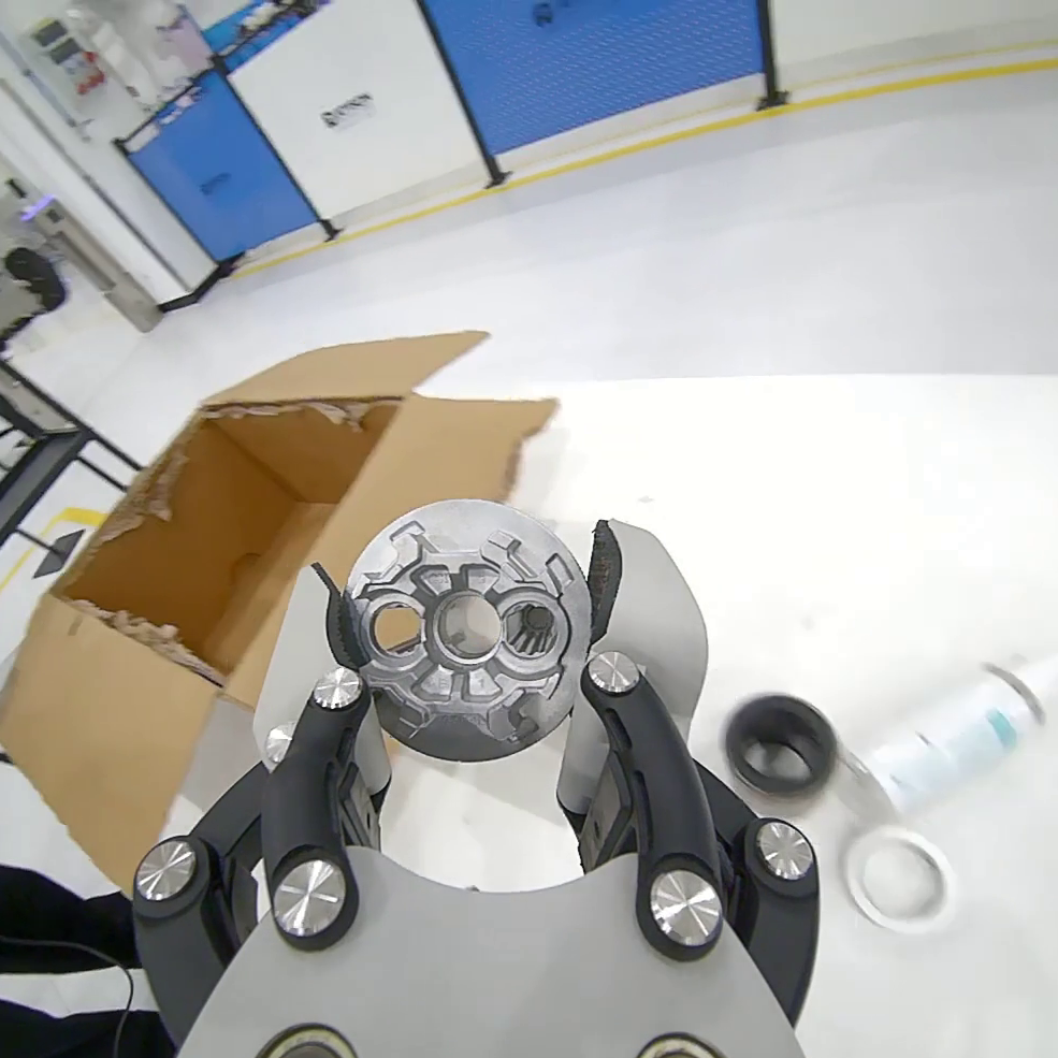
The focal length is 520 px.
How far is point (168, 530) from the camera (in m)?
0.52
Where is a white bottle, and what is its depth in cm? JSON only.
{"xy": [958, 738], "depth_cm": 23.9}
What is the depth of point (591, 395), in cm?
54.0
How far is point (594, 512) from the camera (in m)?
0.46
